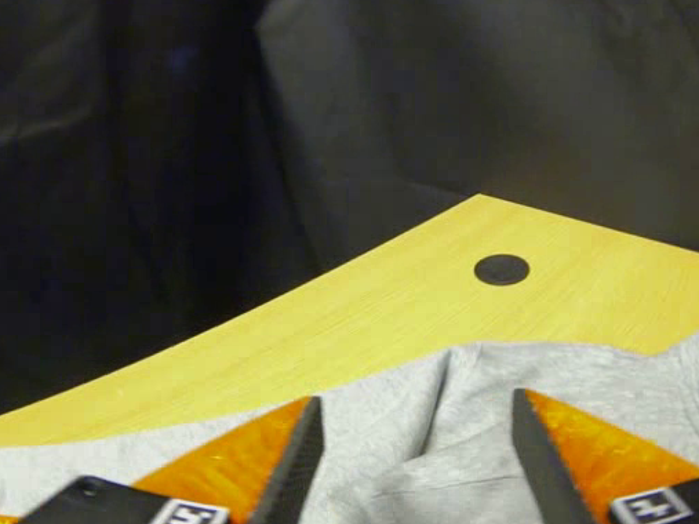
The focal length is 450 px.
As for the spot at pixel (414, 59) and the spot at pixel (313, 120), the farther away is the spot at pixel (313, 120).
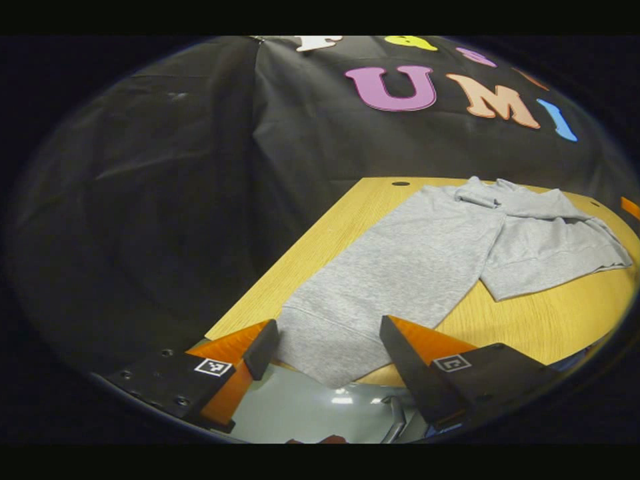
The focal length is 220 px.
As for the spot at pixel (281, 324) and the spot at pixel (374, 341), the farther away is the spot at pixel (281, 324).
